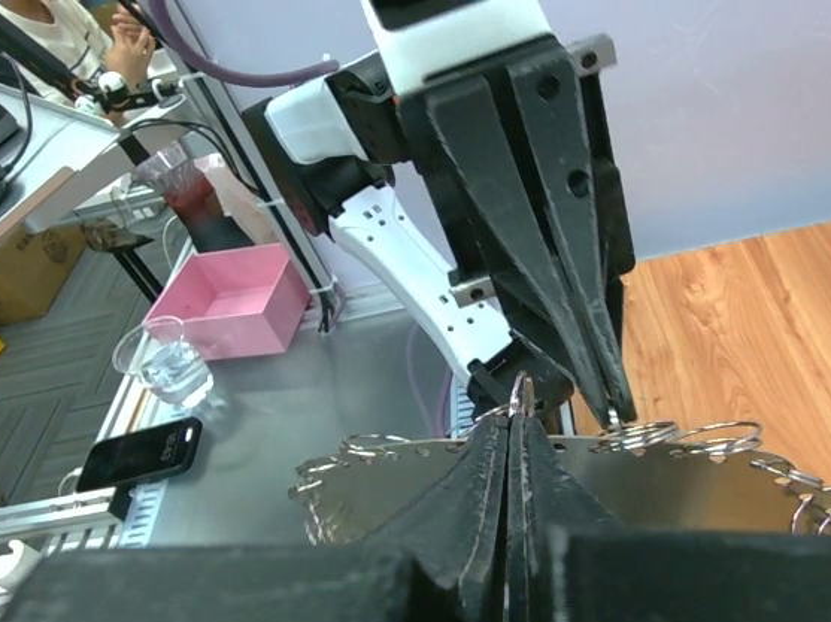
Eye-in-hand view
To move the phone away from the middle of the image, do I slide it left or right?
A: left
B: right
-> A
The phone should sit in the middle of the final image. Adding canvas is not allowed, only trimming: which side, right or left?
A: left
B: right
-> B
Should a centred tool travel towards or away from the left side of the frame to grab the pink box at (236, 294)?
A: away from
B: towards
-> B
